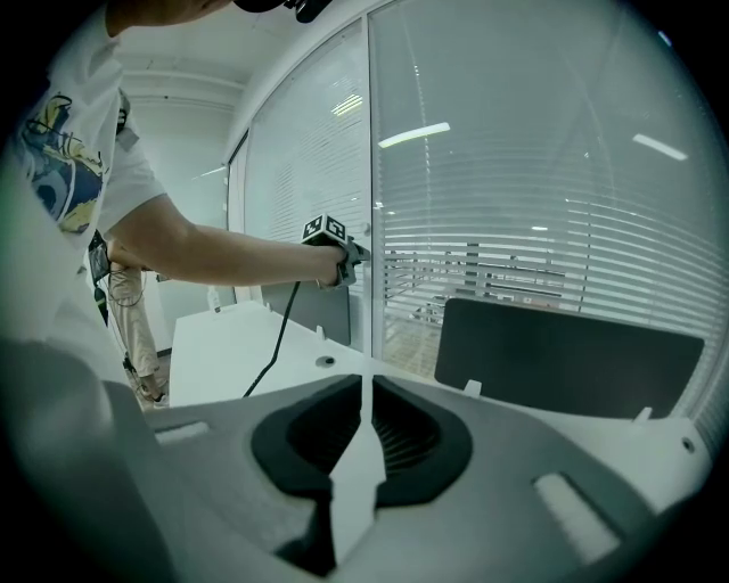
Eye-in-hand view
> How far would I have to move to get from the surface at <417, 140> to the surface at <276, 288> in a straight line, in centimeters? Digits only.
92.4
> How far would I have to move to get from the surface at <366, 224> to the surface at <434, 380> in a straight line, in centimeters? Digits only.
48.6
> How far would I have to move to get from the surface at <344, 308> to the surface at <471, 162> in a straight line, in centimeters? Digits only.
55.1
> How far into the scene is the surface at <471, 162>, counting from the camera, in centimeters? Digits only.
30.7
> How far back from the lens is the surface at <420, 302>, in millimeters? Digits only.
448
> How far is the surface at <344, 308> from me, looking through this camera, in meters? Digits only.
0.583
